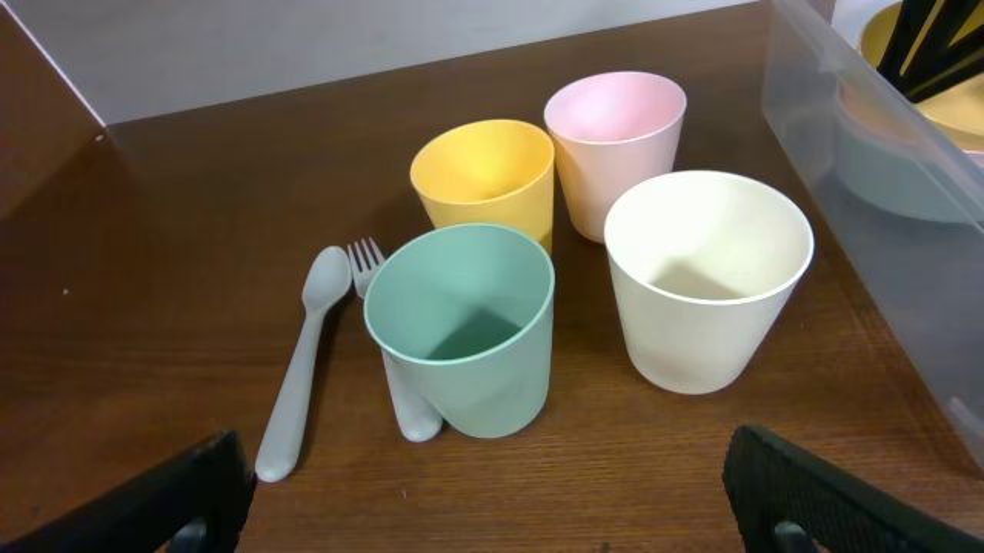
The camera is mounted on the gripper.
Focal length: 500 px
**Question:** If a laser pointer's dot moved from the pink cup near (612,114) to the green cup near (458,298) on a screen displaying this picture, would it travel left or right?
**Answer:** left

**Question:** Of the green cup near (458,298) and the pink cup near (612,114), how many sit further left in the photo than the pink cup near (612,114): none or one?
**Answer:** one

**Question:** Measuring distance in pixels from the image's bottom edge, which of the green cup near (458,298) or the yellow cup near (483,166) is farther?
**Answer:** the yellow cup

